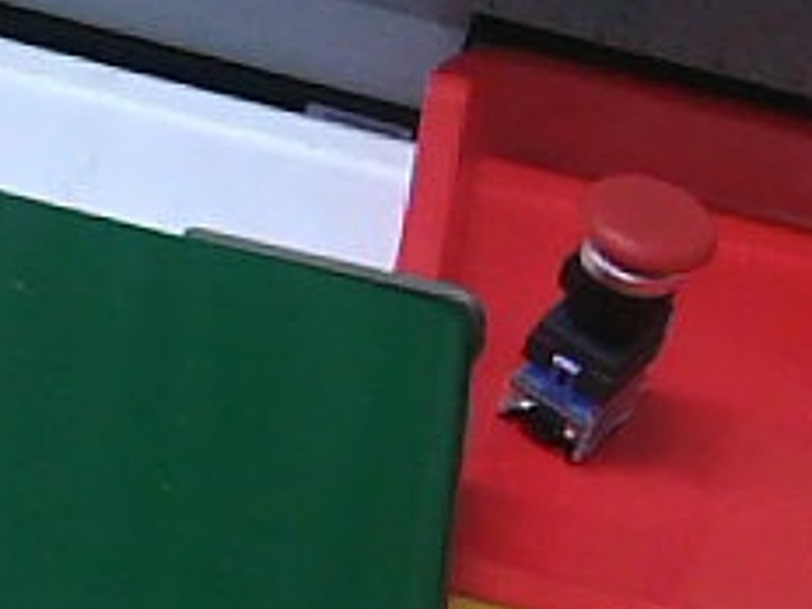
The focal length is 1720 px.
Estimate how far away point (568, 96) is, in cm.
58.2
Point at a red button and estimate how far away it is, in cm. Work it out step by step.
Pixel: (649, 225)
Opposite edges: (586, 227), (712, 227)
Apparent size = 712 - 586 = 126 px
Real size ≈ 3.5 cm
Distance from the camera = focal length × real size / apparent size = 1720 × 3.5 / 126 = 47.8 cm
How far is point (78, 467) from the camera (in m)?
0.38
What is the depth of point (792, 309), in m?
0.57
